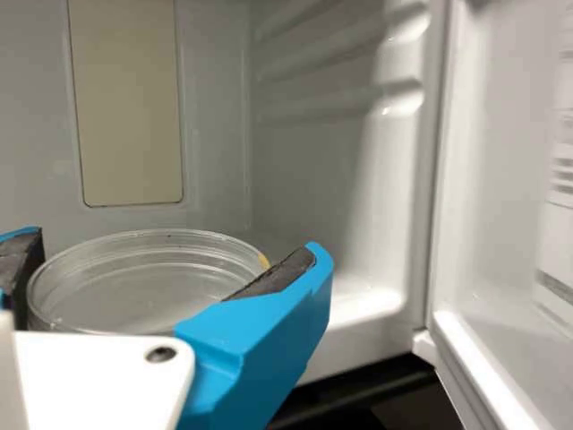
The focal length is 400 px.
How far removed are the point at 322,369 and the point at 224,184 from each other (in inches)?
10.41

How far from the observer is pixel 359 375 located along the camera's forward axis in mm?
240

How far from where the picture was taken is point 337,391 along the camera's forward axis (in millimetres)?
234

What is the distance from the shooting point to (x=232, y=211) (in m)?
0.456

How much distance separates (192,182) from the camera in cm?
43.3

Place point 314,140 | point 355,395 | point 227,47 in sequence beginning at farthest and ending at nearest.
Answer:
point 227,47 > point 314,140 > point 355,395

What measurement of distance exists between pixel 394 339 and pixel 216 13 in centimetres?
34.8

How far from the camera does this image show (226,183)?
0.448 meters

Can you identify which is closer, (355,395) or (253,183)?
(355,395)

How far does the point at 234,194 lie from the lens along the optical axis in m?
0.453

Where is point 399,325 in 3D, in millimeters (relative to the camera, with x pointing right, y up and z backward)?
(68, -66, -242)

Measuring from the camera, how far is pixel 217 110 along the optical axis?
42.8 cm

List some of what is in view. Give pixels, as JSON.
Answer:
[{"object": "petri dish", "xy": [144, 279]}]

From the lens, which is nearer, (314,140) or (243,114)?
(314,140)

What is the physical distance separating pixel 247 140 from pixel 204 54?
3.77 inches

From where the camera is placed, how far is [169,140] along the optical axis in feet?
1.350

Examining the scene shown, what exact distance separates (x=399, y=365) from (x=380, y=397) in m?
0.024

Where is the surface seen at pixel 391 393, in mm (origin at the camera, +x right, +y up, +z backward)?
(62, -106, -240)
